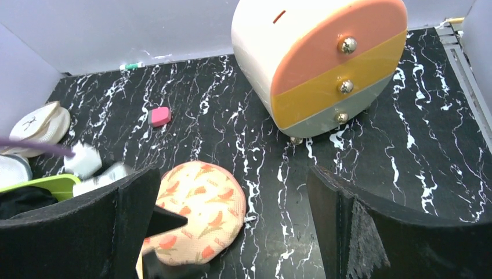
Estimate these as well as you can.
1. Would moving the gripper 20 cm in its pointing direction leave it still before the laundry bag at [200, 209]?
No
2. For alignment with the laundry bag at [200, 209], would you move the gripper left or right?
Going by the photo, left.
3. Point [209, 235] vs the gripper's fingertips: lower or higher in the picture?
In the picture, point [209, 235] appears lower than the gripper's fingertips.
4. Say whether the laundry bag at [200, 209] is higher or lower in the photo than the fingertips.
The laundry bag at [200, 209] is lower in the photo.
